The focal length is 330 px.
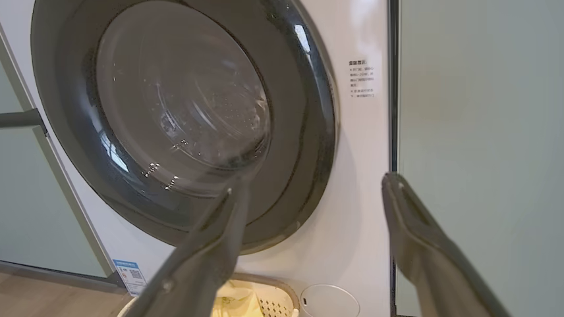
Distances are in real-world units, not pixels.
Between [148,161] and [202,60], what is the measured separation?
0.675 feet

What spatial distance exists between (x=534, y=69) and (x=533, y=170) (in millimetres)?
147

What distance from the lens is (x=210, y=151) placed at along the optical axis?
20.04 inches

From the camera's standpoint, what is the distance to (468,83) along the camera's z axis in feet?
1.22

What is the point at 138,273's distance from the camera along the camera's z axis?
0.71 meters

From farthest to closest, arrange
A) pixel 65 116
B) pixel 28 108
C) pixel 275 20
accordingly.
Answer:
pixel 28 108
pixel 65 116
pixel 275 20

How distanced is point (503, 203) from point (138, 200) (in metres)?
0.58

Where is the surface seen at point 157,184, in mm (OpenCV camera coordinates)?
(-207, 43, 567)

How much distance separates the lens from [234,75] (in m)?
0.44

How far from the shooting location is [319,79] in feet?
1.24

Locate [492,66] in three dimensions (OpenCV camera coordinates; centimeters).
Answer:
(25.5, -11.2, 35.9)

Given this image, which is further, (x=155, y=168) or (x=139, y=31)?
(x=155, y=168)

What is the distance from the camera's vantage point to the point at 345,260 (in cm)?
54.5

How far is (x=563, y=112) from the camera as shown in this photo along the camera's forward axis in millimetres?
368

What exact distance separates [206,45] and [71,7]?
0.584 ft

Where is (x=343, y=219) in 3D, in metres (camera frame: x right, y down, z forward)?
(0.098, 0.097, 0.504)

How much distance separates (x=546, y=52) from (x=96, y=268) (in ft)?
3.19

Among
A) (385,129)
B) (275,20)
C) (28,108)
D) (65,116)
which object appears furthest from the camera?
(28,108)

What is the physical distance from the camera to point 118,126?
522 mm

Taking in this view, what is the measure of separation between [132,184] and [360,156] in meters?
0.38

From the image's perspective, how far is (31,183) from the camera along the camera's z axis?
72.5 cm

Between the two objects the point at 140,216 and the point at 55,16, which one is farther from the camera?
the point at 140,216

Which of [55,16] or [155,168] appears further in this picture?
[155,168]
